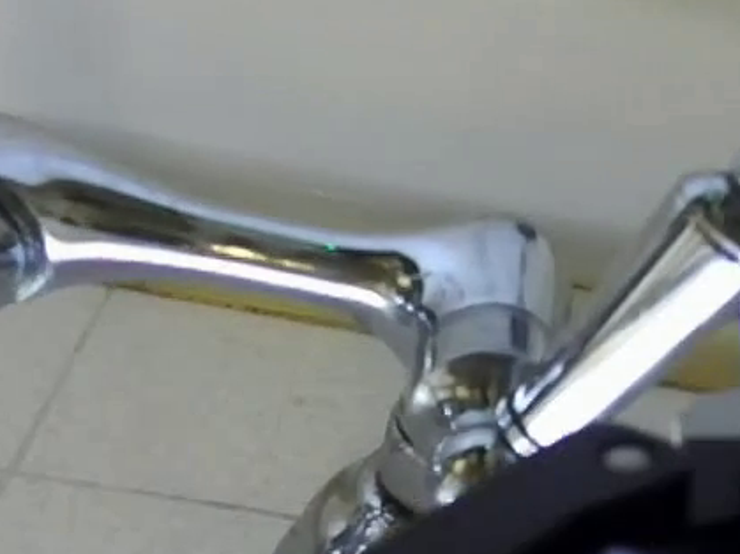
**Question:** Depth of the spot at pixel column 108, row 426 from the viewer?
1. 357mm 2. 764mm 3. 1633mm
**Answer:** 1

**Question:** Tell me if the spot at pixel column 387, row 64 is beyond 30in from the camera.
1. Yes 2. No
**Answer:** 2

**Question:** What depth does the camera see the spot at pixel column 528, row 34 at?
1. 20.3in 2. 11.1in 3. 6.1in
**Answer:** 1

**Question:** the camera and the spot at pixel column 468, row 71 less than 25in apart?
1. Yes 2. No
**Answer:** 1

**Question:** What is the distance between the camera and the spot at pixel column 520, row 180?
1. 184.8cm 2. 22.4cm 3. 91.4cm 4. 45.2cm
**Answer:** 4

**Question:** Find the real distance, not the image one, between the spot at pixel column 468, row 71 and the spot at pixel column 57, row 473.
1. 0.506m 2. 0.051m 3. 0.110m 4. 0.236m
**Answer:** 4

